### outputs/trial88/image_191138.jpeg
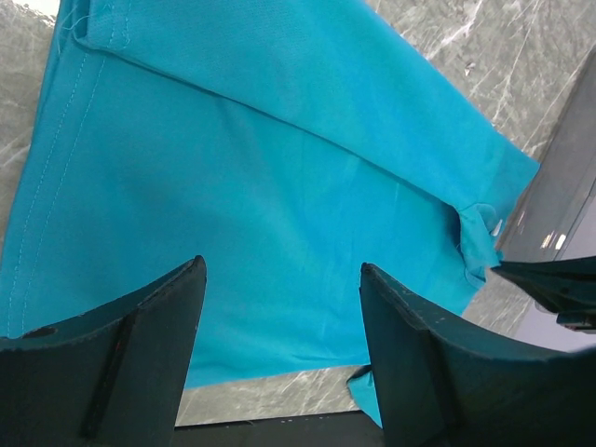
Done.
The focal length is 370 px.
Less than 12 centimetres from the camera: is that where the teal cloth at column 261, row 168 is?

No

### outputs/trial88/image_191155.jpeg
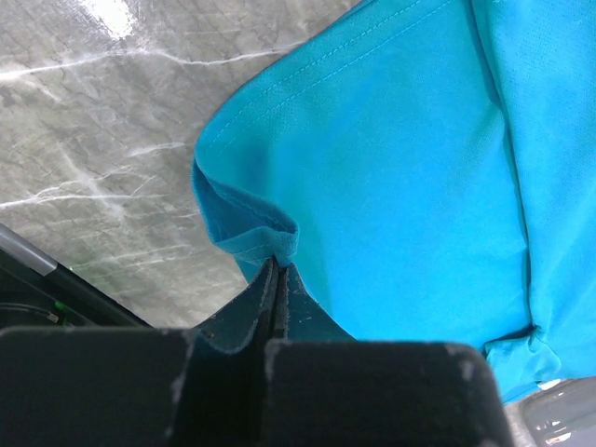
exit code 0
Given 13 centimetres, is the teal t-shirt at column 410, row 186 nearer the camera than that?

No

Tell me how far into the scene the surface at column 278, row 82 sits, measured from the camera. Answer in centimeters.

16.9 centimetres

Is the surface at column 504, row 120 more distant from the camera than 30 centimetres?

No

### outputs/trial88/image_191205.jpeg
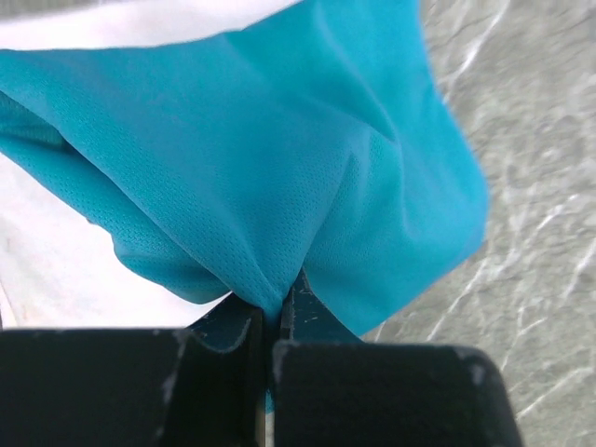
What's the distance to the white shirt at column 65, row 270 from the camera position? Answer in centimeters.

23.3 centimetres

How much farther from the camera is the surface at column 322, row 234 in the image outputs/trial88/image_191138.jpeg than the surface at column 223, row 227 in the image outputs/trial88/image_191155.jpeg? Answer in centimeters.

14.6 centimetres

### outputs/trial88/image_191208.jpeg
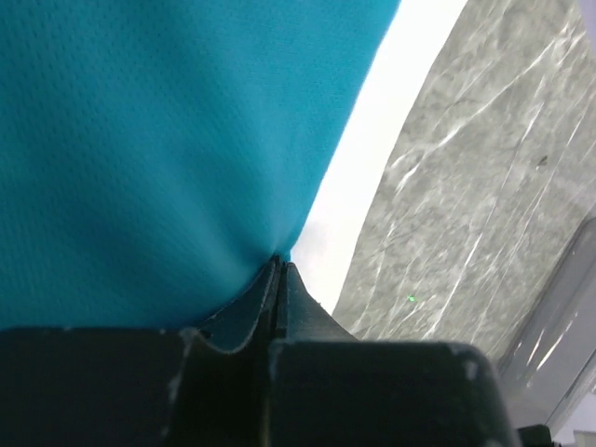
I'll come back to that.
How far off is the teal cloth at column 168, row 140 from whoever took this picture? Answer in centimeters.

9.8 centimetres

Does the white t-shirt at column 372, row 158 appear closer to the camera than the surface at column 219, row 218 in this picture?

No

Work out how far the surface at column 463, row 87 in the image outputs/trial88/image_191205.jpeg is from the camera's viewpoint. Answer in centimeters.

26.5 centimetres

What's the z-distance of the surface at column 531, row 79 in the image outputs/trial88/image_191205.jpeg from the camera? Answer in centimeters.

27.1 centimetres

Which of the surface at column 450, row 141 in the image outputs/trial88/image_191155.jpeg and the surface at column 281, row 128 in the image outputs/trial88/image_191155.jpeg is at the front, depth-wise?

The surface at column 281, row 128 in the image outputs/trial88/image_191155.jpeg

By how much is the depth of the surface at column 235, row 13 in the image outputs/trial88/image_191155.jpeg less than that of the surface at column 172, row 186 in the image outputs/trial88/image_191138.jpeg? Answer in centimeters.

8.2 centimetres

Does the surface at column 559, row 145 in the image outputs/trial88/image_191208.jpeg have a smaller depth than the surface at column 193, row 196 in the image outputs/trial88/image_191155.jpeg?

No

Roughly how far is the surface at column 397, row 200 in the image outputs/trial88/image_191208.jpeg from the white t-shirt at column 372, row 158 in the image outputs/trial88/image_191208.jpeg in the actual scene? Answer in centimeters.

6.0 centimetres

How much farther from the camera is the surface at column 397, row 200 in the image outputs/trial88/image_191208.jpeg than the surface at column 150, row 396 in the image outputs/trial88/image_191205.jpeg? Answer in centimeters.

18.6 centimetres

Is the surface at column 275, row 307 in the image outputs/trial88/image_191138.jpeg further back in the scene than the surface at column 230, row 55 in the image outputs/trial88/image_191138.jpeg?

Yes

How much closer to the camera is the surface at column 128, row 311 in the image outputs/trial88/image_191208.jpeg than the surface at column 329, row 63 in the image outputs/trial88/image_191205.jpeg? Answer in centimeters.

10.8 centimetres

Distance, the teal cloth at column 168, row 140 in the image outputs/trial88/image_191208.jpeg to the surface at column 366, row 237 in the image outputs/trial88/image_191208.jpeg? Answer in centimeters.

14.1 centimetres

